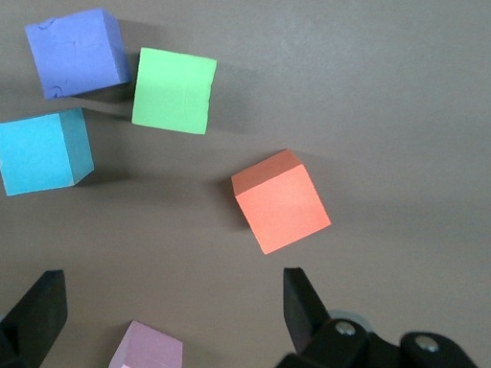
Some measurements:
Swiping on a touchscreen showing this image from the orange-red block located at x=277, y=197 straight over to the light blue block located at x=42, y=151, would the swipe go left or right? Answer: left
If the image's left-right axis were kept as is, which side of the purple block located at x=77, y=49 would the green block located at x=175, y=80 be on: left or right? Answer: right
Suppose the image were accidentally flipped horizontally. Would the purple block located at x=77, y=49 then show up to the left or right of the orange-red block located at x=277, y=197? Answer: right
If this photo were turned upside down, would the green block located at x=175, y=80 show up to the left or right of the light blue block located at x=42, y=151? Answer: left
